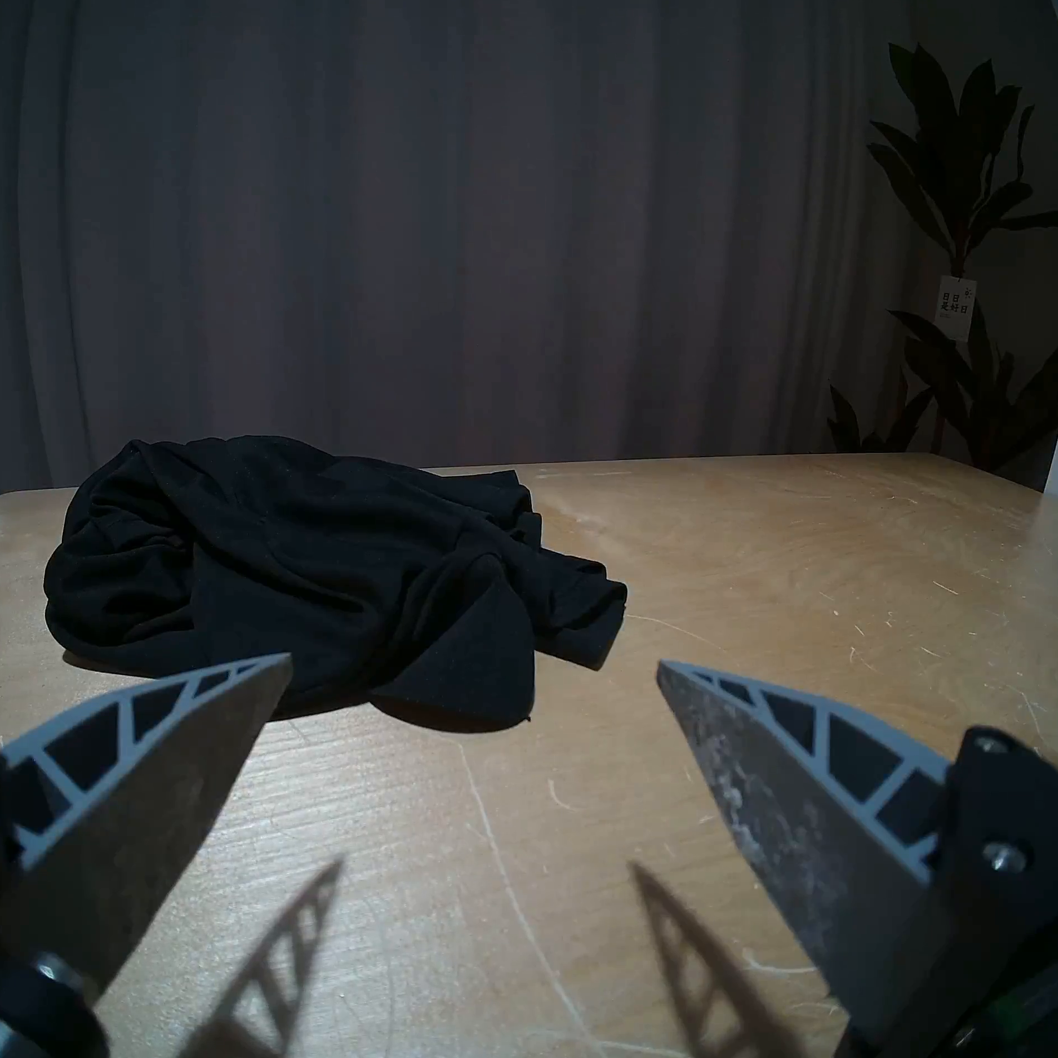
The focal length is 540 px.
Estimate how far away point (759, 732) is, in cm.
7.6
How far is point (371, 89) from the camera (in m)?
0.846
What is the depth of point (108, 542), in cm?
24.2
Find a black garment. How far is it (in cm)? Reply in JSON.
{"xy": [310, 565], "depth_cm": 22.7}
